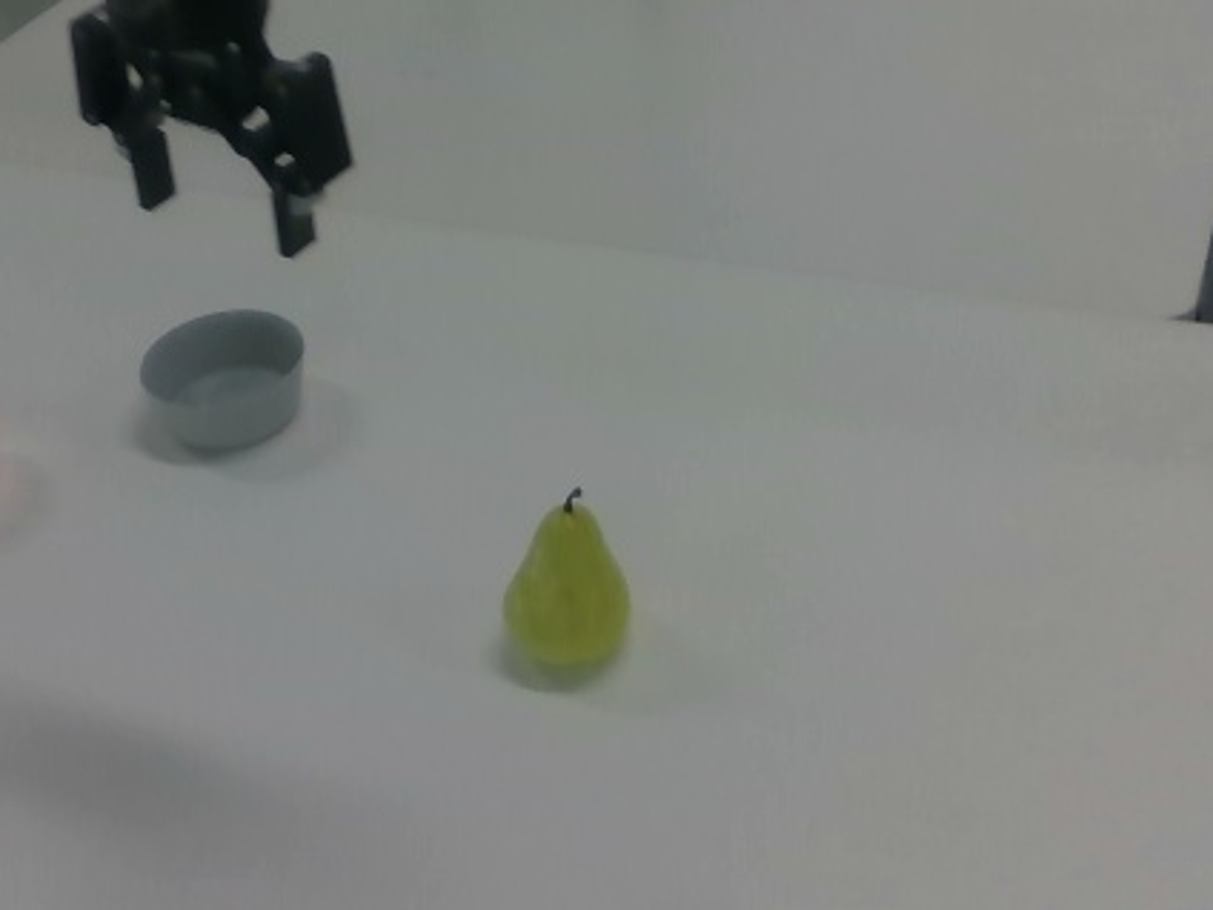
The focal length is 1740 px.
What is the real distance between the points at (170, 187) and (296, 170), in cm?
11.9
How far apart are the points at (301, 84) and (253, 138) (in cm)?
4.4
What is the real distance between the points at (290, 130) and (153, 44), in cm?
7.1
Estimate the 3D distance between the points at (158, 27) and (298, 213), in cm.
11.2
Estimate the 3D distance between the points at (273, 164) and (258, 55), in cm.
5.0
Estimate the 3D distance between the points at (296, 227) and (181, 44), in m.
0.108
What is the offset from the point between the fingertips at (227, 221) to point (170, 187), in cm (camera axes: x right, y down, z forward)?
-3.2, -1.9, 2.4
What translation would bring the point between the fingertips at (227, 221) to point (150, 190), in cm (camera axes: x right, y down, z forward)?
-4.0, -1.6, 1.2
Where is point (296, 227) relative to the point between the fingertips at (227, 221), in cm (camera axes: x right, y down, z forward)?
3.7, 0.5, -4.1
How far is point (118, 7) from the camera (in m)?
0.760
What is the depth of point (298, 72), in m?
0.764
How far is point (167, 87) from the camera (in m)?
0.811
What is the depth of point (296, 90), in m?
0.761
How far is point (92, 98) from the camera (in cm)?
84.9
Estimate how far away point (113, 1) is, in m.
0.762
